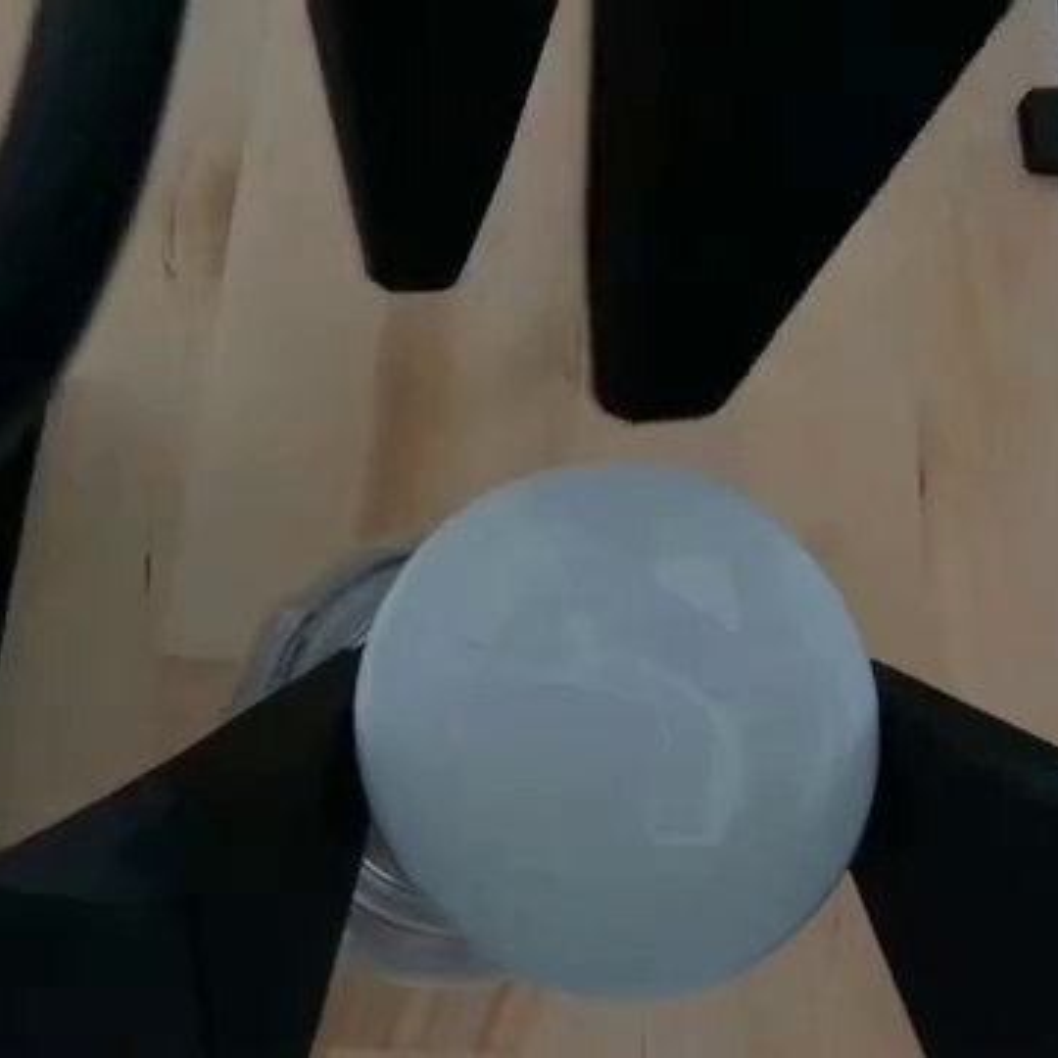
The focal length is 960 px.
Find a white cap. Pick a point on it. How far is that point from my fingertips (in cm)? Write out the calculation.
Where the fingertips would meet: at (609, 704), depth ≈ 11.0 cm
White cap: at (618, 721), depth ≈ 8.5 cm
Forward = object depth - fingertip depth = 8.5 - 11.0 = -2.5 cm
Right of the fingertips ≈ -0.1 cm
Down from the fingertips ≈ -0.3 cm
Straight-line distance = sqrt(forward^2 + right^2 + down^2) = sqrt((-2.5)^2 + (-0.1)^2 + (-0.3)^2) = 2.5 cm
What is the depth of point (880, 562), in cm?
24.5
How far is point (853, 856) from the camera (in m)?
0.088
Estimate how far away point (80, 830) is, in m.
0.064
